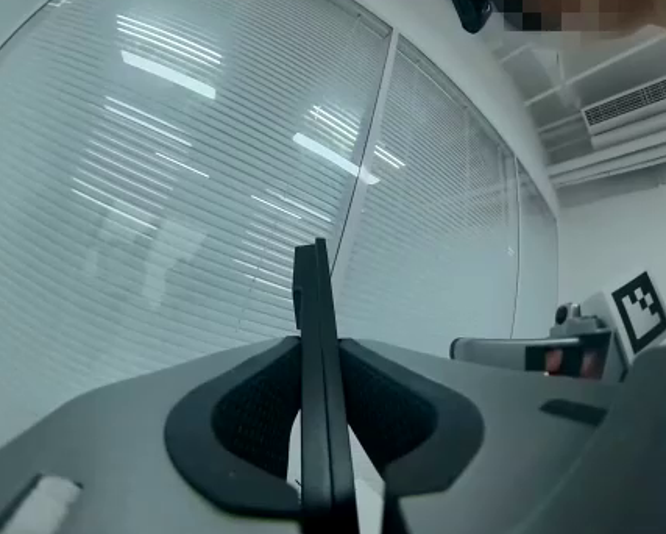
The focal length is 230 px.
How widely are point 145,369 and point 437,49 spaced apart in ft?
5.72

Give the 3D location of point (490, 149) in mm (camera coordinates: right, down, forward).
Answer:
(881, -608, 1068)

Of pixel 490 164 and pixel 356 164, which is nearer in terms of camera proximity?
pixel 356 164

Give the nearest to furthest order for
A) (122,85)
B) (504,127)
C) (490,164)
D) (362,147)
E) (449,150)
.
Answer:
1. (122,85)
2. (362,147)
3. (449,150)
4. (490,164)
5. (504,127)

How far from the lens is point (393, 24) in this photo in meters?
0.71

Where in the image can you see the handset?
(317,420)

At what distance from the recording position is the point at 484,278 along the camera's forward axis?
94.1 cm

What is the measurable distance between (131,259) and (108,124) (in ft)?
0.99

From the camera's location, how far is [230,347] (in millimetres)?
470

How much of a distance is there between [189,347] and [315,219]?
40.1cm

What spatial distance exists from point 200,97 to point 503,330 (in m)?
1.48

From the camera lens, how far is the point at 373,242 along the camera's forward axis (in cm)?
64.3

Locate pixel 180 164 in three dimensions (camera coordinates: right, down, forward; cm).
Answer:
(-32.0, -20.6, 40.1)

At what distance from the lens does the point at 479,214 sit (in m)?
0.94

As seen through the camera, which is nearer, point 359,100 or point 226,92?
point 226,92

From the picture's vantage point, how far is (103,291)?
13.44 inches

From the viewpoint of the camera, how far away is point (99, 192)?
1.055 ft

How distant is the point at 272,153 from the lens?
0.50 m
